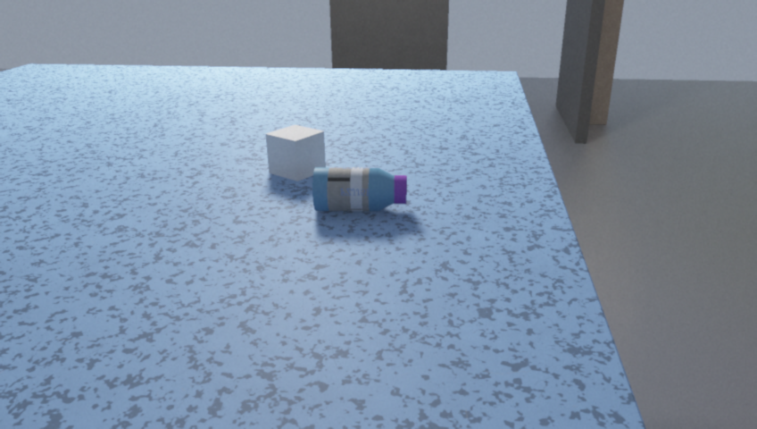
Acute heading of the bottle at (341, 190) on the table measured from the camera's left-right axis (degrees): 3°
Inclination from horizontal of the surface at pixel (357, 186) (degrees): 61°
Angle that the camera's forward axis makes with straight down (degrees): 66°
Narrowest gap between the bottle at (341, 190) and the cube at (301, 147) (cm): 7.0 cm
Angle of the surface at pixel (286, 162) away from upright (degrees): 0°
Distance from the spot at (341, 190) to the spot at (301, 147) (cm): 12.7 cm
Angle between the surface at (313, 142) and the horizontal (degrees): 90°
